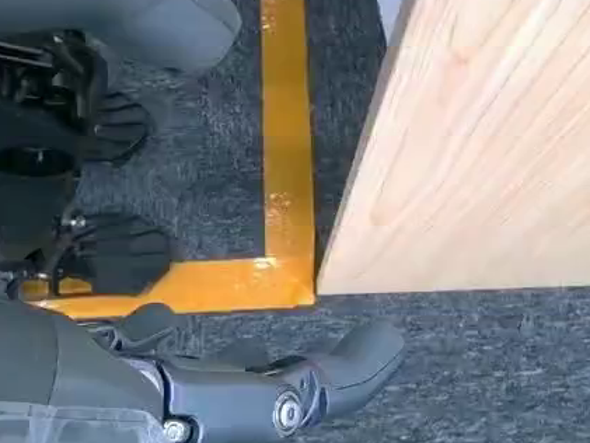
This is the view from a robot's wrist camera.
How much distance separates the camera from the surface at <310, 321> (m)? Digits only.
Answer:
0.782
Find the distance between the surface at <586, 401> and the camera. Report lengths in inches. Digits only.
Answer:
30.7
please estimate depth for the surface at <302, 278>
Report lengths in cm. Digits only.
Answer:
80.6
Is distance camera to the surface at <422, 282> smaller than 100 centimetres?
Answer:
Yes.
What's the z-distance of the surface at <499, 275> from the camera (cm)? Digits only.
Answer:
74.6
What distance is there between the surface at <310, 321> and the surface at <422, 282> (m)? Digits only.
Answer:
0.147
